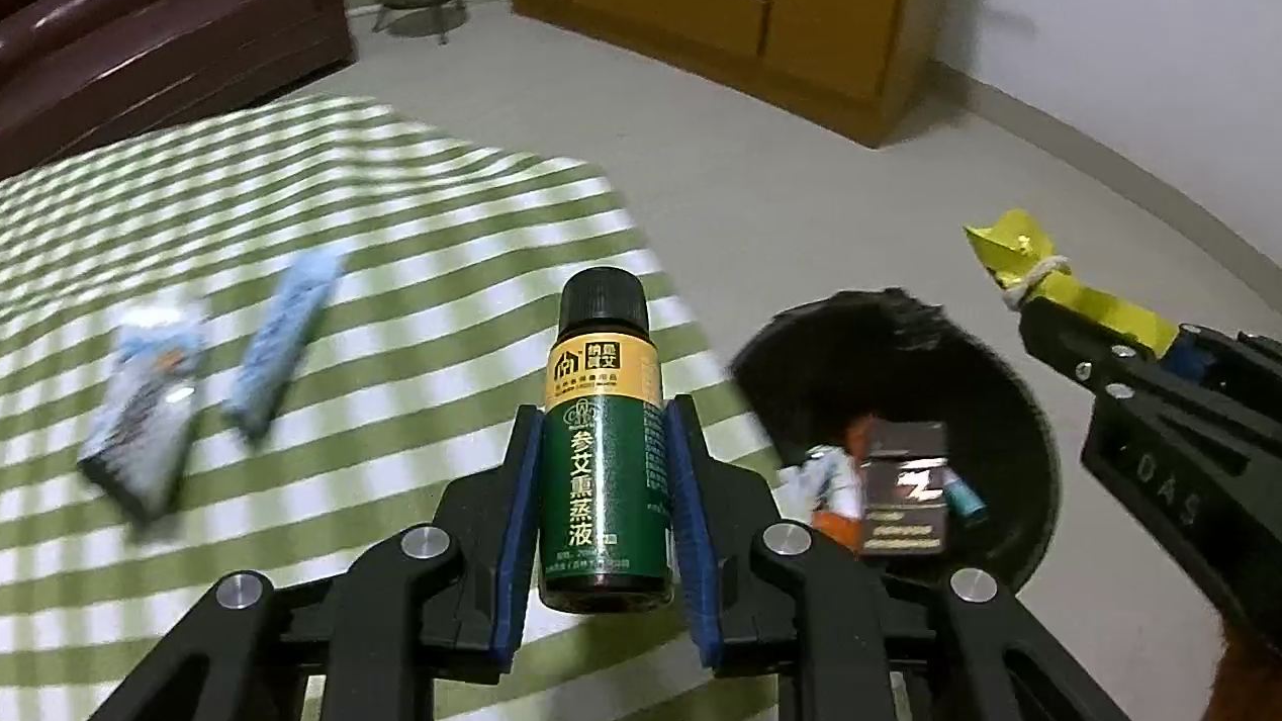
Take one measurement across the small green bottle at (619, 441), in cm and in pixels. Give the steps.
Real span ~ 2.1 cm
Edges: (543, 441), (664, 441)
Span in pixels = 664 - 543 = 121 px
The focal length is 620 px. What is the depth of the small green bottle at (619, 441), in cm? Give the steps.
Depth = focal length * real span / span in pixels = 620 * 2.1 / 121 = 10.8 cm
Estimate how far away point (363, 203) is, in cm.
27.1
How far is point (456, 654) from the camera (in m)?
0.061
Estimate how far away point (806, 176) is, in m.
1.318
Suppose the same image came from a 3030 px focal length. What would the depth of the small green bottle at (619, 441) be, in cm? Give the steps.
Depth = focal length * real span / span in pixels = 3030 * 2.1 / 121 = 52.6 cm
